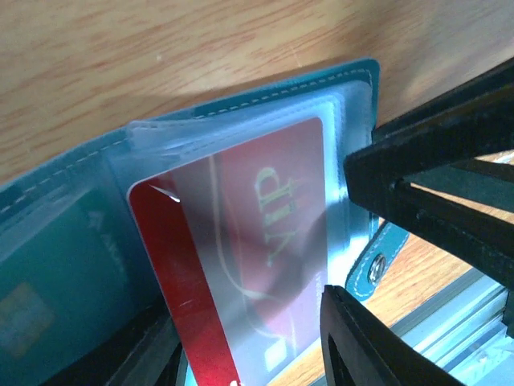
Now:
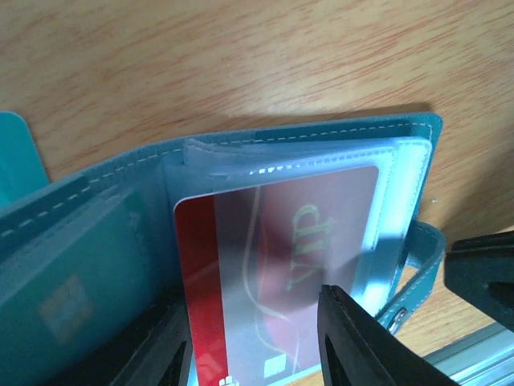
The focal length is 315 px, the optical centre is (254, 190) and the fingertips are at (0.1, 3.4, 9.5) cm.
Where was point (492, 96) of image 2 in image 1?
[426, 36]
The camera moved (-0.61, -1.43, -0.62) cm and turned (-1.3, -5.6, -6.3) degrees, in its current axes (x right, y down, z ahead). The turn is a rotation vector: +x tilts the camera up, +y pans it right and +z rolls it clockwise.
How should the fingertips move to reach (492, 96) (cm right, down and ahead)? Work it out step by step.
In image 1: (426, 36)
Lens distortion: small
With the camera's turn undone = (426, 36) rotated by (1.3, 5.6, 6.3) degrees = (489, 40)
Shift in y = 40 - 96 = -56 px
Pixels from centre = 40 - 190 = -150 px
Depth = (focal length * move down - pixels from centre * move ahead) / shift = (315 * (-1.43) - (-150) * (-0.62)) / (-56) = (-450.45 - 93) / (-56) = -543.45 / (-56) = 9.7 cm
Right of the camera = (x - centre x) * depth / focal length = (492 - 254) * 9.7 / 315 = 7.3 cm
Down from the camera = (y - centre y) * depth / focal length = (96 - 190) * 9.7 / 315 = -2.9 cm
From the fingertips = (right, down, depth) - fingertips = (7.3, -2.9, 9.7) - (0.1, 3.4, 9.5) = (7.2, -6.3, 0.2) cm
Would the fingertips close on that exact spot? no
